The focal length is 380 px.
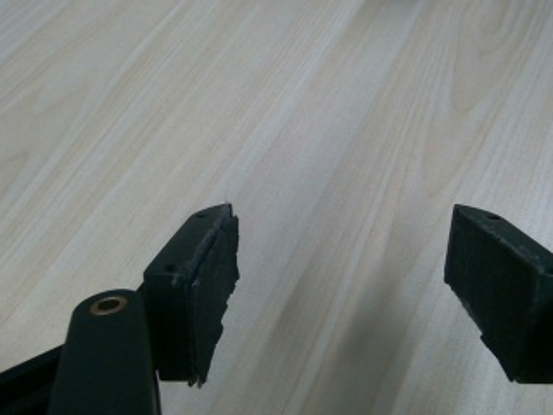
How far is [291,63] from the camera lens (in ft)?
0.587

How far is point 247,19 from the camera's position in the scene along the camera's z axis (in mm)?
196

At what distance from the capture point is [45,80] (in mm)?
195

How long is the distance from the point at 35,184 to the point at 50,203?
1.4cm

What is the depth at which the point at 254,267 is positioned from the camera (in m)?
0.139

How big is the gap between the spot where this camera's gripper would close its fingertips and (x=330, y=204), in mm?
35

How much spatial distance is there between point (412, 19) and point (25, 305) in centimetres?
21.0

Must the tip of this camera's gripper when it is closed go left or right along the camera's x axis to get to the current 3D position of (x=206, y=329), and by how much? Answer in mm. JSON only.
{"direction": "left", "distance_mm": 34}

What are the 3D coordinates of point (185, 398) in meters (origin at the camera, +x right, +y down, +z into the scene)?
(-0.029, 0.062, 0.124)

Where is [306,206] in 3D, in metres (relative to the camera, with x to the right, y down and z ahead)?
(0.012, 0.000, 0.146)

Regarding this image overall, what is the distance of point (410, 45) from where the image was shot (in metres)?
0.174

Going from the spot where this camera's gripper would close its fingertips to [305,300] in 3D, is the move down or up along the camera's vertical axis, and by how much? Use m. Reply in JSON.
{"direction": "down", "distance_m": 0.026}

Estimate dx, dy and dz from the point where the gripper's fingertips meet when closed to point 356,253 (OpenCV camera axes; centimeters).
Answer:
(0.9, 1.0, 2.4)

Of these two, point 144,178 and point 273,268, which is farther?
point 144,178

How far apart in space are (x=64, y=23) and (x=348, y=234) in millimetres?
195

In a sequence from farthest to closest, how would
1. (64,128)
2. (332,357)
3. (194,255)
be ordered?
1. (64,128)
2. (332,357)
3. (194,255)

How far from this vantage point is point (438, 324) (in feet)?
0.398

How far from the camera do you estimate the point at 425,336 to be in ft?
0.395

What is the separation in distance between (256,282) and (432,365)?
0.065 meters

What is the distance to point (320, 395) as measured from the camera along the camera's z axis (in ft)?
0.387

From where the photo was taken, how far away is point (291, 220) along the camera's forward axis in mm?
145

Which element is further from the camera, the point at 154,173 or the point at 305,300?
the point at 154,173

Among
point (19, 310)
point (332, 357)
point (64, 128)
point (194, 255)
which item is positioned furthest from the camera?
point (64, 128)

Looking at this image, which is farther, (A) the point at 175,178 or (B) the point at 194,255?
(A) the point at 175,178

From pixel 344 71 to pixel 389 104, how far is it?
2.8 cm

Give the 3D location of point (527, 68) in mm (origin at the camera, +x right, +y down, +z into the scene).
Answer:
(114, -63, 159)

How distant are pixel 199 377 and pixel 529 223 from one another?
12.5cm
